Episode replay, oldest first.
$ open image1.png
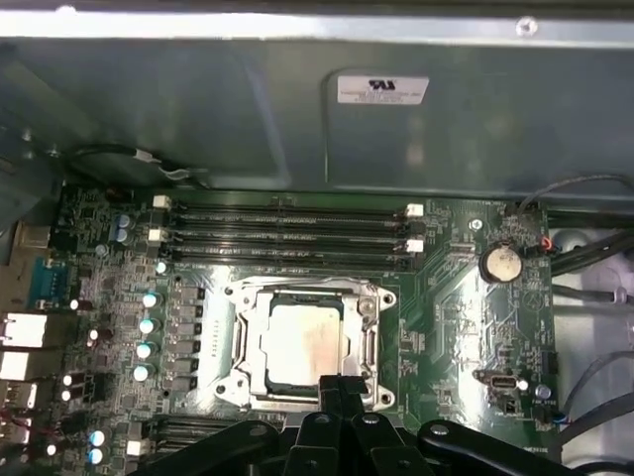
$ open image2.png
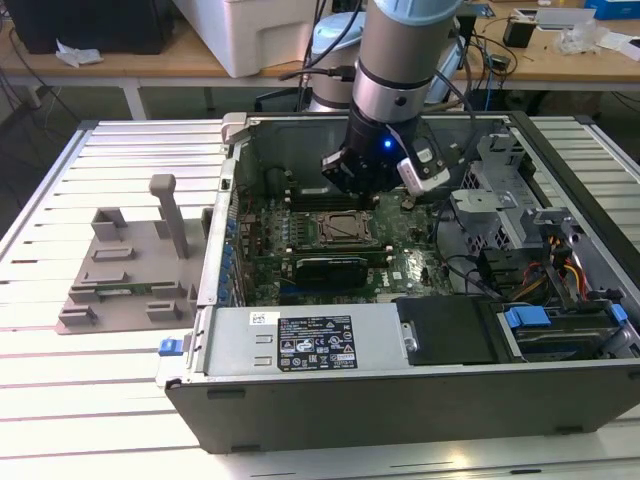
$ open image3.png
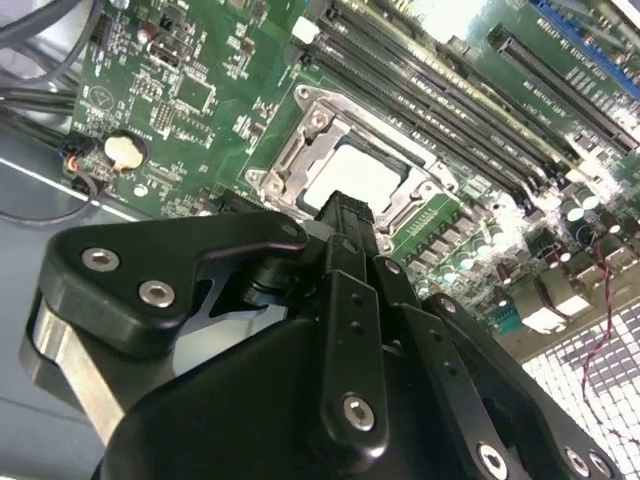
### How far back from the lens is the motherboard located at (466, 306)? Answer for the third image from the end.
~232 millimetres

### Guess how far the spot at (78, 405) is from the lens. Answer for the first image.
~227 millimetres

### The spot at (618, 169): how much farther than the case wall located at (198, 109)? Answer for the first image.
~33 millimetres

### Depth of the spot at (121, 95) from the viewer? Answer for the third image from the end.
~154 millimetres

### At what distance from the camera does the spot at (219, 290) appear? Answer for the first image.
~239 millimetres

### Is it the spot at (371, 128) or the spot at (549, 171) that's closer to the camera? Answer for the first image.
the spot at (371, 128)

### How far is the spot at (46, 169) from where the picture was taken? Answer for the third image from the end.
~203 millimetres

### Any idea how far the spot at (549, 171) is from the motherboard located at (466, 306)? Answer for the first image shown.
~87 millimetres

